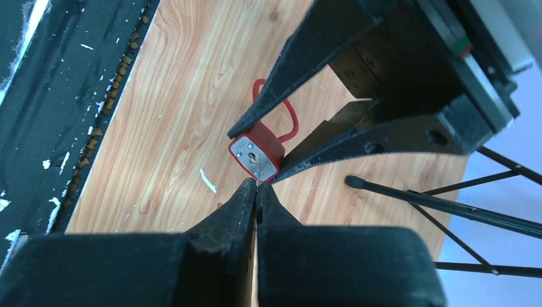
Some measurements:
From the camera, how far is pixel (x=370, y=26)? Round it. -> 9 centimetres
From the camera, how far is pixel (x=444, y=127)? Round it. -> 9 centimetres
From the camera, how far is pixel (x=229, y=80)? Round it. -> 31 centimetres
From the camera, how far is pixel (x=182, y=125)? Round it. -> 28 centimetres
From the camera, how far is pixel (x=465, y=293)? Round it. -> 58 centimetres
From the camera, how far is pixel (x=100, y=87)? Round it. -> 24 centimetres
